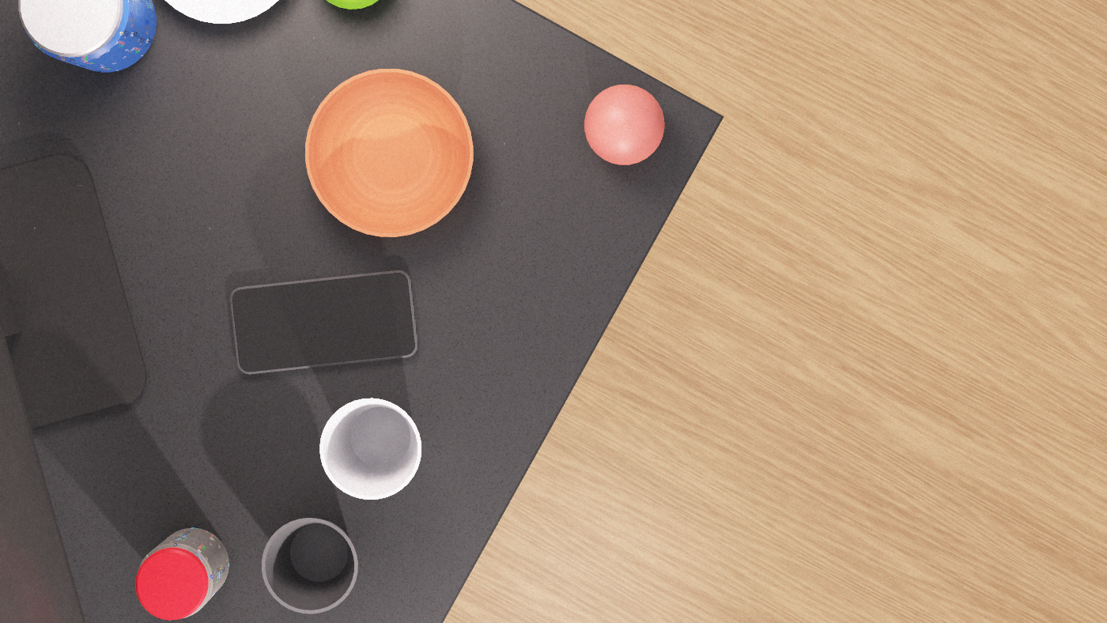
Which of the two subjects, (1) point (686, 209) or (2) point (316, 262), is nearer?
(2) point (316, 262)

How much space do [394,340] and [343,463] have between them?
0.382 feet

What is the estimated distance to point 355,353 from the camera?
1889mm

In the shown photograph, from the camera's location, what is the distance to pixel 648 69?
283.0 cm

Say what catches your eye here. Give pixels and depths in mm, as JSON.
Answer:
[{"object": "cup", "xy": [309, 565], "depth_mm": 1900}]

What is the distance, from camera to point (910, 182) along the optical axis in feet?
9.304

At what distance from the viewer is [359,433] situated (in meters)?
1.896

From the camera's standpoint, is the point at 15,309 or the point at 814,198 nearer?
the point at 15,309

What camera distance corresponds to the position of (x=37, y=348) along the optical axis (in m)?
1.887

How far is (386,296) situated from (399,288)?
0.044 ft

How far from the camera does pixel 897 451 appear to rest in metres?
2.850

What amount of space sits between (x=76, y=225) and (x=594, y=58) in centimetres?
45.8

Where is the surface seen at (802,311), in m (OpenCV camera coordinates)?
(0.316, 0.001, 2.843)

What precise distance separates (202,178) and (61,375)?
204 millimetres

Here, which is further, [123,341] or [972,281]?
[972,281]

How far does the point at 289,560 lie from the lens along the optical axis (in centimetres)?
189.7

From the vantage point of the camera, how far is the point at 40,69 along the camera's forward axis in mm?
1887

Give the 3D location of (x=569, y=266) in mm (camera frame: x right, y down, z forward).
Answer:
(14, -38, 1894)
